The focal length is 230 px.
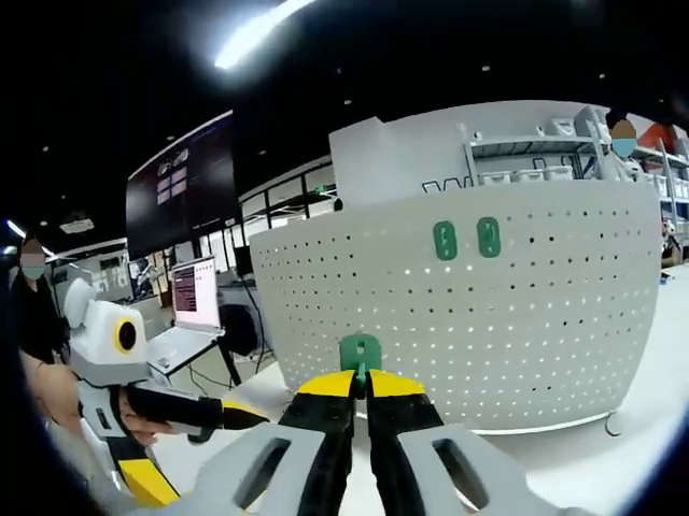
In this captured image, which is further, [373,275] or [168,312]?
[168,312]

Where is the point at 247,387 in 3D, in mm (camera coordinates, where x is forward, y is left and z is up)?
(482, 292, -327)

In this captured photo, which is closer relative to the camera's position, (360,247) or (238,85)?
(360,247)

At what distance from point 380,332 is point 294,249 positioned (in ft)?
0.62

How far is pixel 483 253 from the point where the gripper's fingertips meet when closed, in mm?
175

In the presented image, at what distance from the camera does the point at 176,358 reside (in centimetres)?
43.2

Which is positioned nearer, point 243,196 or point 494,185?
point 494,185

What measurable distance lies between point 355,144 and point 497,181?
1849 millimetres

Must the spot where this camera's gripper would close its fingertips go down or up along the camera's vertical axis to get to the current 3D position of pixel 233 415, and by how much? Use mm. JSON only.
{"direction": "down", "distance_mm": 82}

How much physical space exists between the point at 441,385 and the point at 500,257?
0.20 m

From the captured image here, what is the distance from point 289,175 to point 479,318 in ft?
14.68

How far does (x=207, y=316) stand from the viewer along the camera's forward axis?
60.1 centimetres

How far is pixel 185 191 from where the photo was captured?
50.6 cm

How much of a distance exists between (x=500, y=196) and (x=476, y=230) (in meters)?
0.05

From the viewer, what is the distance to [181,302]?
0.66 metres

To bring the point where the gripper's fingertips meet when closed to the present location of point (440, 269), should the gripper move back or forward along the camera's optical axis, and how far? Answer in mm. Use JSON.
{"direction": "forward", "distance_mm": 127}

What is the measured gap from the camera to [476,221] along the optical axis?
0.22 metres

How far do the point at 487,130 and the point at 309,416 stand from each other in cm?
294.1

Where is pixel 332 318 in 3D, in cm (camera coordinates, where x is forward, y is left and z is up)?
(35.1, 4.1, -8.7)

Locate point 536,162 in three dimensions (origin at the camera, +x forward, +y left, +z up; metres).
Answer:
(1.849, -2.083, 1.177)

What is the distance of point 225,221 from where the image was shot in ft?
1.66

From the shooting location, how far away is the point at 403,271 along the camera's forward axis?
0.28m

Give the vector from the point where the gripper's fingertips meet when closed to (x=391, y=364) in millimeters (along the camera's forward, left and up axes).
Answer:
(185, -38, -96)

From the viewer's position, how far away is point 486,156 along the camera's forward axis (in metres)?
1.97

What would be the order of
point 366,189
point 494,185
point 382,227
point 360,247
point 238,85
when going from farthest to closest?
point 366,189, point 238,85, point 360,247, point 382,227, point 494,185

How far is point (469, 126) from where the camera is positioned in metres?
2.09

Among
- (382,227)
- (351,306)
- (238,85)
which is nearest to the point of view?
(382,227)
